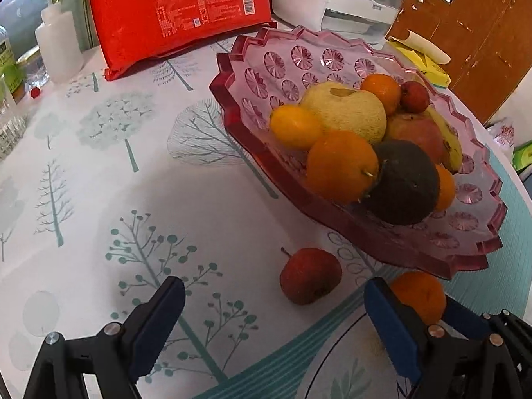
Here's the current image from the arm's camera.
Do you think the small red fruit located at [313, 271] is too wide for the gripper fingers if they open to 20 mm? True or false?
true
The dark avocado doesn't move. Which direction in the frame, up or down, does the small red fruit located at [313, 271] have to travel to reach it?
up
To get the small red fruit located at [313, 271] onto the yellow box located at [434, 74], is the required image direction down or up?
up
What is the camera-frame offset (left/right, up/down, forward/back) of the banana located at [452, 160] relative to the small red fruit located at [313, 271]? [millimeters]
right by 152 mm, up by 83 mm, forward by 54 mm
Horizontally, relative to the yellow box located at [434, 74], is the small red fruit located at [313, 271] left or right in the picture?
left
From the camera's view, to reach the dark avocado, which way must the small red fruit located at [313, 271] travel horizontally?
right
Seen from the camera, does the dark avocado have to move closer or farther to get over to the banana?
farther
